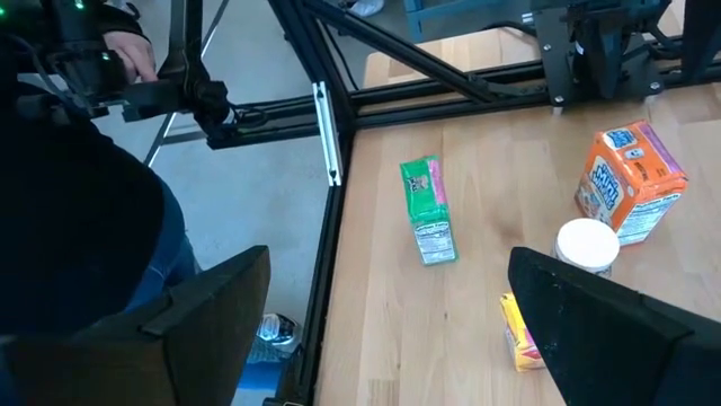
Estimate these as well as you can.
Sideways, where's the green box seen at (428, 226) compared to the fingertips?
right: 2.3 in
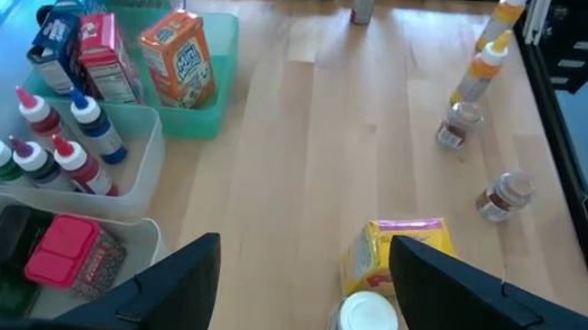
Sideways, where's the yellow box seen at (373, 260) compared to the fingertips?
right: 2.8 in
